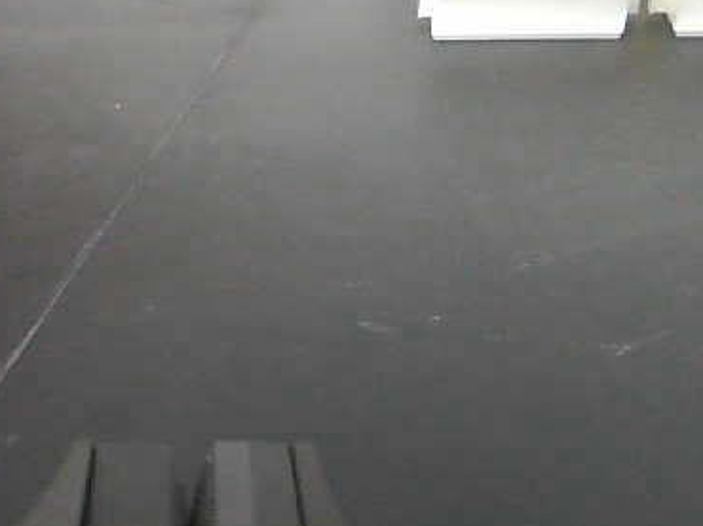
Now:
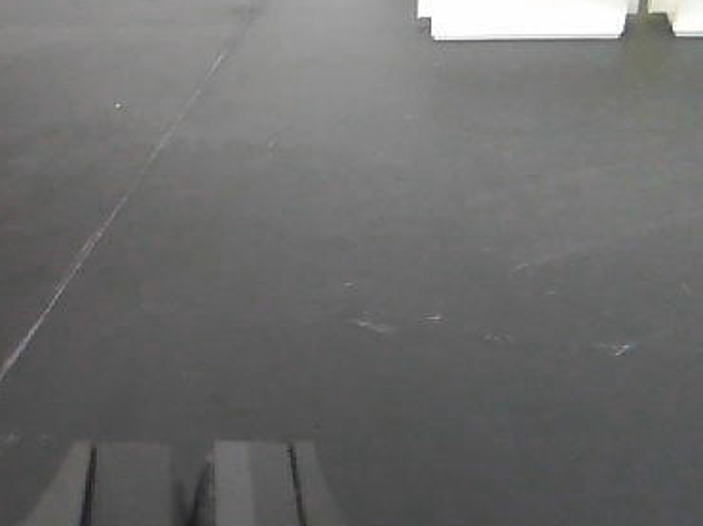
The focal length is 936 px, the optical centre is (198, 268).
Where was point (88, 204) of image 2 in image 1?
[88, 204]
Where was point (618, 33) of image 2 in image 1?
[619, 33]
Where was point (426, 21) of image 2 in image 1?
[426, 22]
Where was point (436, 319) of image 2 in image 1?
[436, 320]
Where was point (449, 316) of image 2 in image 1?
[450, 316]
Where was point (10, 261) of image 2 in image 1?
[10, 261]
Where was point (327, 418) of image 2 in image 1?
[328, 419]
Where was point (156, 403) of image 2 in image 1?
[156, 404]
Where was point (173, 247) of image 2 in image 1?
[173, 248]
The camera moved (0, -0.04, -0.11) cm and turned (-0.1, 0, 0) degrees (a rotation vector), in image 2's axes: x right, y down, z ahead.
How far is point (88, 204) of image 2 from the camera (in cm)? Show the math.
Match in image 1: (88, 204)
Lens distortion: small
With the camera's turn undone = (88, 204) rotated by (0.1, 0, 0) degrees = (88, 202)
Shift in y = 202 − 204 = -2 px, too small to triangulate
Estimated depth ≈ 52.9 cm
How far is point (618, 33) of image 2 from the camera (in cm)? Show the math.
Match in image 1: (619, 33)
Lens distortion: small
With the camera's turn undone = (619, 33) rotated by (0.1, 0, 0) degrees = (619, 31)
Shift in y = 31 − 33 = -2 px, too small to triangulate
Estimated depth ≈ 66.2 cm
